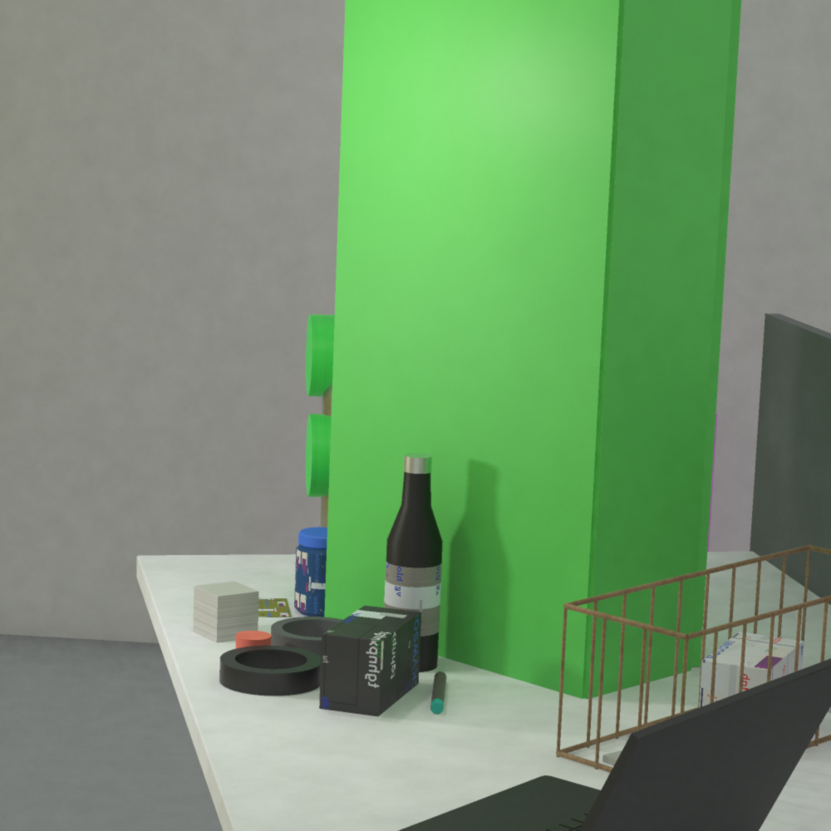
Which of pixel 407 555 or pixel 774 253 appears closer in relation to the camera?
pixel 407 555

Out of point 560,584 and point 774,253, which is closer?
point 560,584

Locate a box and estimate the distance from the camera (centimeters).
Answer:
[370,660], 236.0 centimeters

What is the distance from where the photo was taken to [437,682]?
2.45 meters

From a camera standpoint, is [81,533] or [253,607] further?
[81,533]

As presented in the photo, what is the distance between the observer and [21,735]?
17.211ft

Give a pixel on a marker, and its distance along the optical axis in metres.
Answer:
(438, 692), 2.413 metres

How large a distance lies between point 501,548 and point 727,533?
11.279ft

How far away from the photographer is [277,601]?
2806 mm

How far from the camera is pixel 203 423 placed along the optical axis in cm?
593.5

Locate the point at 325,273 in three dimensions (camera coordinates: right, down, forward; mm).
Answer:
(-223, -351, 5849)

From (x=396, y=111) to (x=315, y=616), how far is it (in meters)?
0.60

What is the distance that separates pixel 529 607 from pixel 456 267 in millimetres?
369

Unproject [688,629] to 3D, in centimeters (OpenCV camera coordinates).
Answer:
(29.6, 23.2, 256.7)

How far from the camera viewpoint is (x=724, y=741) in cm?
183.5

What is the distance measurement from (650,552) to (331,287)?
3.42 meters

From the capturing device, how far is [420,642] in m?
2.48

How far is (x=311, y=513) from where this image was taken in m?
5.95

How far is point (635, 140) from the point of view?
238.0 cm
